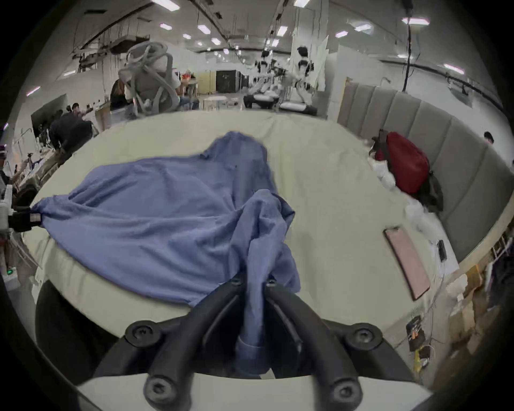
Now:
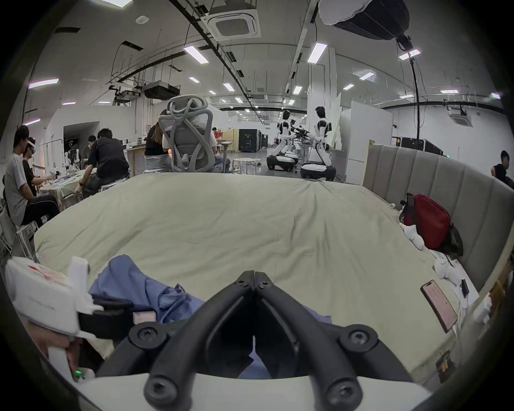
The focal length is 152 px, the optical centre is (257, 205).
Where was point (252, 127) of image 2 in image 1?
[231, 68]
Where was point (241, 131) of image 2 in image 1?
[218, 72]
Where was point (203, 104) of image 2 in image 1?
[163, 48]
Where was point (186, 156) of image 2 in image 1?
[148, 101]
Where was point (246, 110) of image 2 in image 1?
[225, 51]
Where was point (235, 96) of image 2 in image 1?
[212, 38]
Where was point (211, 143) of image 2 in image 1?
[173, 85]
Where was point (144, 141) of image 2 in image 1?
[109, 98]
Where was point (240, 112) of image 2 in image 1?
[218, 54]
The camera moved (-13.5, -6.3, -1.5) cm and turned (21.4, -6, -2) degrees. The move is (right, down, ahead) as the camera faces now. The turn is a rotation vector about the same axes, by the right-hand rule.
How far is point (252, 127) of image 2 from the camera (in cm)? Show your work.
Same point in image 1: (231, 68)
Lens distortion: too large to triangulate
Depth by eye ≈ 671.1 cm
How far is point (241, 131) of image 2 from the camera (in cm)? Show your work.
Same point in image 1: (218, 72)
Lens distortion: too large to triangulate
Depth by eye ≈ 649.1 cm
